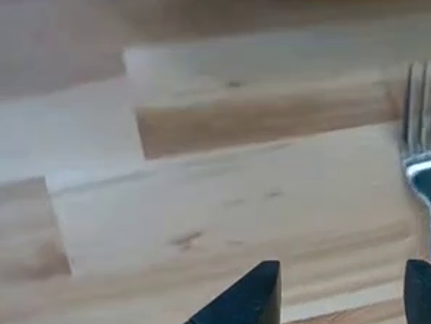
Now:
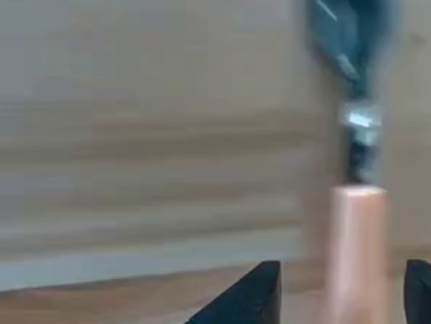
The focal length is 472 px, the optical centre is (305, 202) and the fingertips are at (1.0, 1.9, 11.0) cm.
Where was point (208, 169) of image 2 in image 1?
[360, 256]
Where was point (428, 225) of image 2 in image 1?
out of view
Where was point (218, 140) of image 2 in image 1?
[364, 242]
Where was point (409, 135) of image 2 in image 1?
out of view
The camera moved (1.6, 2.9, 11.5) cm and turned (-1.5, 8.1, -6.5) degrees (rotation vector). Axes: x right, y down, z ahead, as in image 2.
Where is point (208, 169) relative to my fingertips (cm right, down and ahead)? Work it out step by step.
Same point in image 1: (360, 256)
Lens distortion: small
Without the rotation = (360, 256) rotated by (1.5, -8.1, 6.5) degrees = (287, 245)
Parallax in x = 287 - 208 = 79 px
Pixels from centre = 287 - 305 = -18 px
Depth = (focal length × move right - pixels from centre × move ahead) / parallax = (472 × 1.6 - (-18) × 11.5) / 79 = (755.2 - (-207)) / 79 = 962.2 / 79 = 12.2 cm
Right of the camera = (x - centre x) × depth / focal length = (208 - 305) × 12.2 / 472 = -2.5 cm
Down from the camera = (y - centre y) × depth / focal length = (169 - 202) × 12.2 / 472 = -0.9 cm
From the fingertips = (right, down, depth) - fingertips = (-2.5, -0.9, 12.2) - (1.0, 1.9, 11.0) = (-3.5, -2.8, 1.2) cm
Would the fingertips close on that exact spot? no
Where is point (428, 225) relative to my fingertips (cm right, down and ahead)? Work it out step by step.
Same point in image 1: out of view, so can't triangulate
Estimated depth ≈ 14.2 cm
Right of the camera = (x - centre x) × depth / focal length = (428 - 305) × 14.2 / 472 = 3.7 cm
Down from the camera = (y - centre y) × depth / focal length = (225 - 202) × 14.2 / 472 = 0.7 cm
From the fingertips = (right, down, depth) - fingertips = (3.7, 0.7, 14.2) - (1.0, 1.9, 11.0) = (2.7, -1.2, 3.2) cm
Would the fingertips close on that exact spot? no
